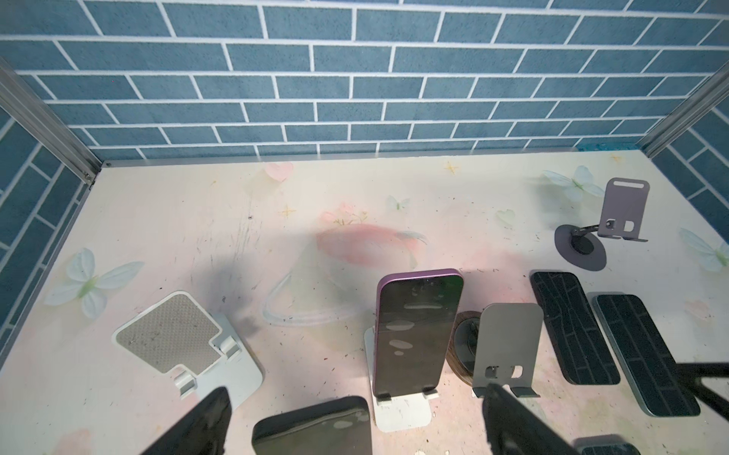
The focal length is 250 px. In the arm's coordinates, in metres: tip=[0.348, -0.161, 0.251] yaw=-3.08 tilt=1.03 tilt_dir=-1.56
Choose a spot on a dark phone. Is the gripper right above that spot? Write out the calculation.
Dark phone: at (313, 428)
Going straight down, the gripper lands at: (346, 399)
Gap right in the image ≈ -0.019 m
Gap up in the image ≈ -0.013 m
Image right, in the arm's axes = (cos(yaw), sin(yaw)) = (cos(-3.08), sin(-3.08)) = (-0.998, -0.062)
Image up, in the arm's axes = (-sin(yaw), cos(yaw)) = (0.062, -0.998)
Move = gap right · image right + gap up · image up = -0.019 · (-0.998, -0.062) + (-0.013) · (0.062, -0.998) = (0.018, 0.014) m
New position = tip + move = (0.348, -0.161) + (0.018, 0.014) = (0.366, -0.147) m
Length of the move = √(0.018² + 0.014²) = 0.023 m
Lined up (within 0.02 m)? 0.023 ≥ 0.02, so no
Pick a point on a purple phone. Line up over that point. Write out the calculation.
Purple phone: at (416, 334)
Going straight down, the gripper lands at: (346, 399)
Gap right in the image ≈ 0.063 m
Gap up in the image ≈ 0.048 m
Image right, in the arm's axes = (cos(yaw), sin(yaw)) = (cos(-3.08), sin(-3.08)) = (-0.998, -0.062)
Image up, in the arm's axes = (-sin(yaw), cos(yaw)) = (0.062, -0.998)
Move = gap right · image right + gap up · image up = 0.063 · (-0.998, -0.062) + 0.048 · (0.062, -0.998) = (-0.060, -0.052) m
New position = tip + move = (0.348, -0.161) + (-0.060, -0.052) = (0.288, -0.213) m
Length of the move = √((-0.060)² + (-0.052)²) = 0.079 m
Already lined up (within 0.02 m)? 0.079 ≥ 0.02, so no
